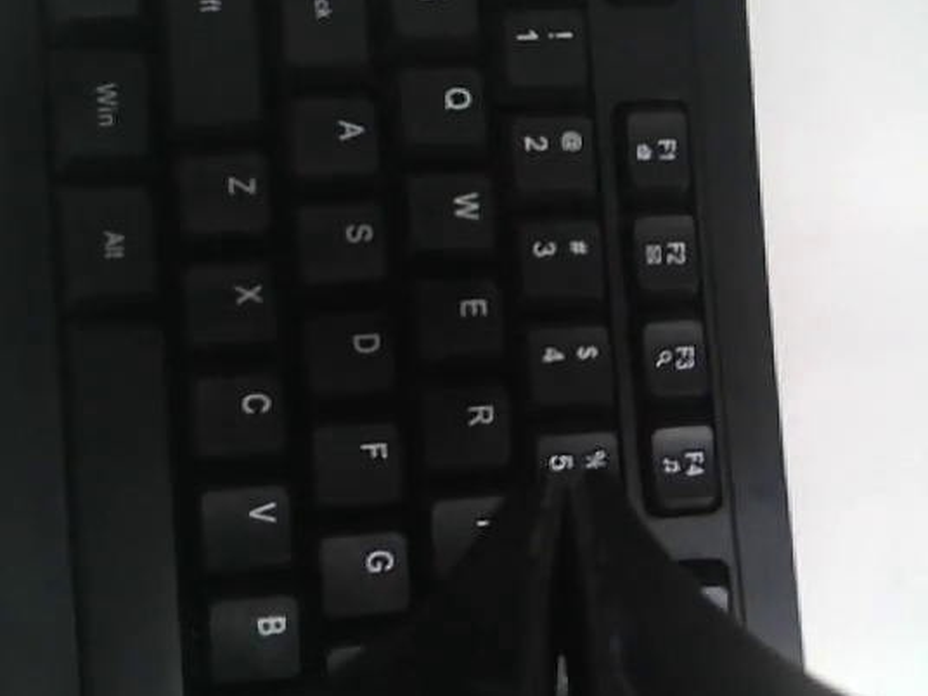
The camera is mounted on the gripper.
Operator: What's the lateral misalignment of the key at pixel [251, 632] relative to the jaws?
Options: 5.1 cm to the right | 5.1 cm to the left
Robot: 5.1 cm to the left
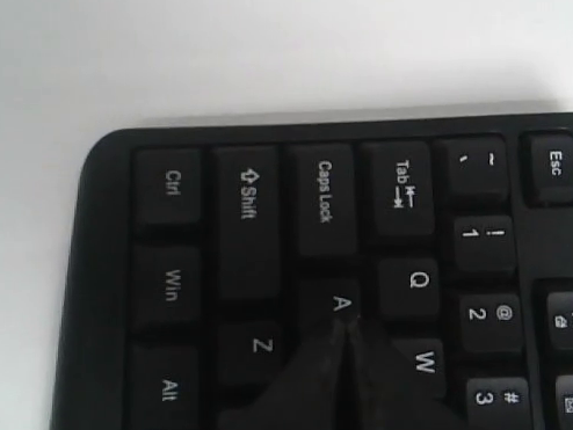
Operator: What's the lateral misalignment of the key at pixel [247, 201] relative to the jaws?
Options: 2.3 cm to the left | 2.3 cm to the right
Robot: 2.3 cm to the left
